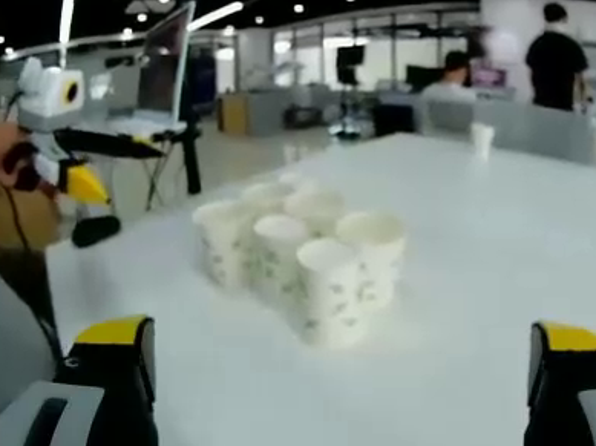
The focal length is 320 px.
### Let me know the depth of pixel column 506, row 86. Give it in centimeters. Reply in plain English.
228.2 cm from the camera.

### Determine whether pixel column 431, row 226 is positioned farther from the camera than pixel column 376, row 348.
Yes

### Please tell me whether pixel column 259, row 284 or pixel column 291, row 291 is farther from the camera. Reply in plain English.
I think pixel column 259, row 284.

### Depth to pixel column 408, row 241, please. Give it in centimeters. Reply in plain English.
I'd estimate 44.2 cm.

